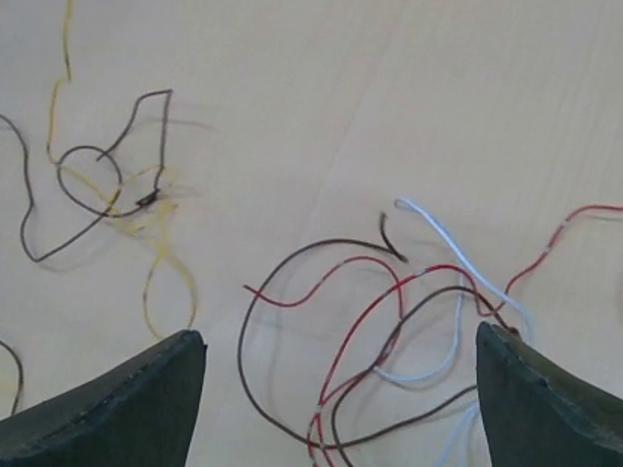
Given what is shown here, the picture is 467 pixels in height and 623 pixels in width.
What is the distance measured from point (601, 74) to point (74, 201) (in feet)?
1.053

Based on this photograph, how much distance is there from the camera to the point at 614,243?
260 millimetres

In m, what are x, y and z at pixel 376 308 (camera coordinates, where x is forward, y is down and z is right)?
(0.287, 0.036, 0.032)

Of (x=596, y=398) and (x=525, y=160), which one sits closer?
(x=596, y=398)

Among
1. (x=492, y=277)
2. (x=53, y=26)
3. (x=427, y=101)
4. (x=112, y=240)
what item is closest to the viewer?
(x=492, y=277)

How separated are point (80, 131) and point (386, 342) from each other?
27.0cm

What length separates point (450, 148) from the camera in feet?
1.028

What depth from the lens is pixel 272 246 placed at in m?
0.325

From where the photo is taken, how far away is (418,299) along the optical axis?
28.1 cm

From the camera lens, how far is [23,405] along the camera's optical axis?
335mm

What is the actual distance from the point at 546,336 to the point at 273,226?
0.154 m

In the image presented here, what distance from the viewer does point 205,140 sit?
0.378 metres

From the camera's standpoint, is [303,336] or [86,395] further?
[303,336]

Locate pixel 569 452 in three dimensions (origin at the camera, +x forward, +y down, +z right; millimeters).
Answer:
(81, 31, 37)

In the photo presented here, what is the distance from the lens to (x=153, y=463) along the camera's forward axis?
0.371 feet

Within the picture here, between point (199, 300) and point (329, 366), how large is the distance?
8.6 cm

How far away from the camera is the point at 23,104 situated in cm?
46.0
